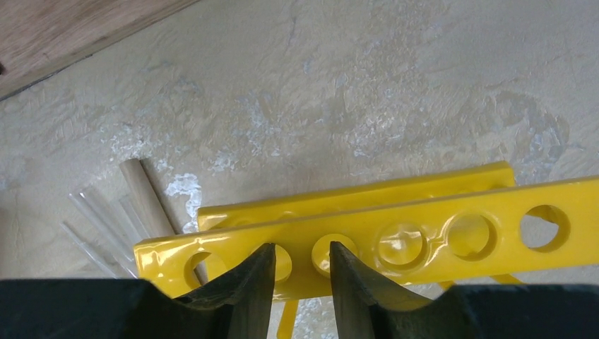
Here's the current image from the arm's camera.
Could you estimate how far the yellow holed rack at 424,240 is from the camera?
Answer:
Its depth is about 14.3 centimetres.
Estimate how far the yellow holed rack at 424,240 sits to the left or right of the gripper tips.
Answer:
Looks like 5.8 centimetres right.
